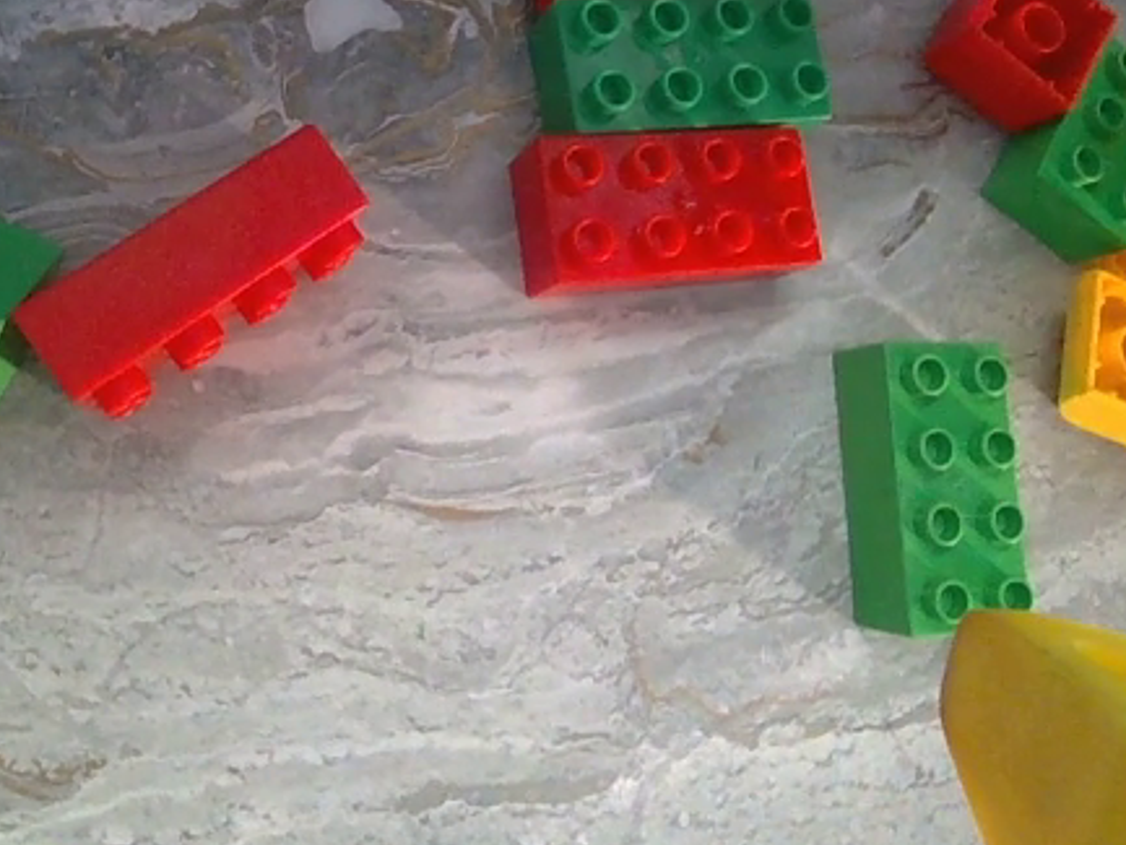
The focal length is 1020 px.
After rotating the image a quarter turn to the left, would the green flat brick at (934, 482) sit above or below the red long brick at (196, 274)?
above
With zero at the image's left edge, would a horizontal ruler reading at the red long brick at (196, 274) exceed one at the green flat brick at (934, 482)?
no
